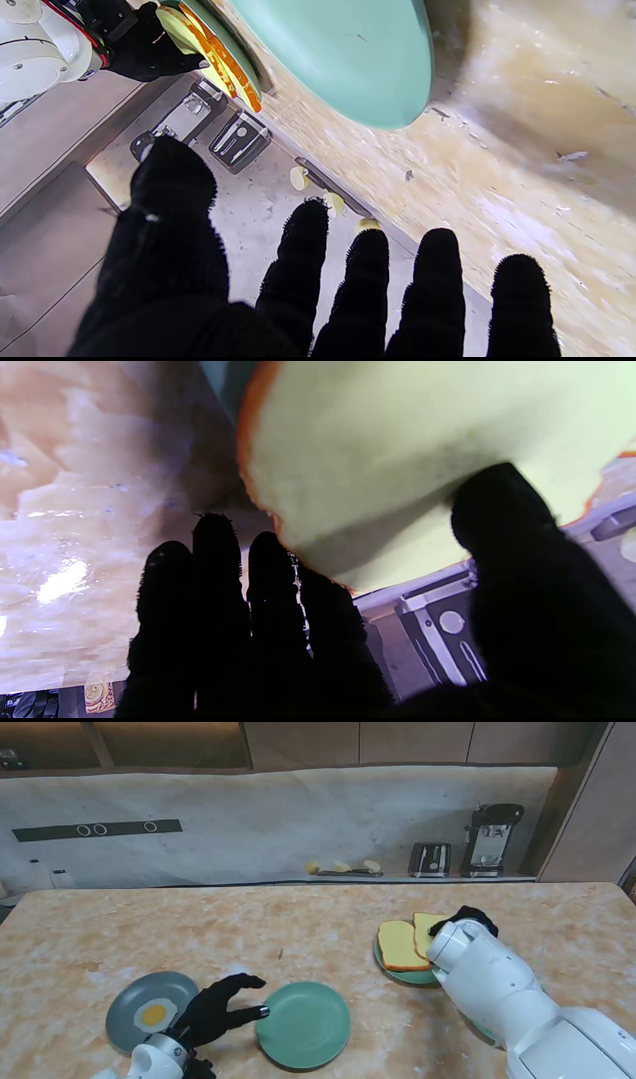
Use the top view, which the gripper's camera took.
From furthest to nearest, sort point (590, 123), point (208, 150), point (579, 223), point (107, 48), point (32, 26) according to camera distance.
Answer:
point (208, 150) > point (107, 48) > point (32, 26) > point (579, 223) > point (590, 123)

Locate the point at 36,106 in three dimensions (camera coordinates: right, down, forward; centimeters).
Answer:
(-61.1, -15.5, 75.6)

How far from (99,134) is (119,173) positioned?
0.108 meters

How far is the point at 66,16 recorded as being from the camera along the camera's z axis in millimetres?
353

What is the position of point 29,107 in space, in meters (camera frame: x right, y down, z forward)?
(-0.626, -0.152, 0.757)

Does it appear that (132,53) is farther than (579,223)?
Yes

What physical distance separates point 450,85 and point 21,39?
354 mm

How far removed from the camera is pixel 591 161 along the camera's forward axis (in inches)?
5.32

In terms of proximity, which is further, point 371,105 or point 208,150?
point 208,150

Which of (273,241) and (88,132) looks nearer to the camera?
(273,241)

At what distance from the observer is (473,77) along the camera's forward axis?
15.1 cm

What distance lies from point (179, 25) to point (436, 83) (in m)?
0.353

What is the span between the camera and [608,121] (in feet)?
0.381

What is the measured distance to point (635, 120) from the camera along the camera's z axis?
108 mm

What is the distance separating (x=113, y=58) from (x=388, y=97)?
1.269 ft

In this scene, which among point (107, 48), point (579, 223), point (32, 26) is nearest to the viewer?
point (579, 223)

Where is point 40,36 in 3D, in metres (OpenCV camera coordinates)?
(-0.248, -0.127, 0.312)

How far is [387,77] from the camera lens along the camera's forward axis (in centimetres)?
17.5

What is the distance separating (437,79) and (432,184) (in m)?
0.127

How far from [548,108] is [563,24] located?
0.124 ft

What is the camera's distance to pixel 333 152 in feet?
1.460

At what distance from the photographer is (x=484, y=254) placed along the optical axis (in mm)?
315

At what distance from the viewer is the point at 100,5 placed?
381 mm
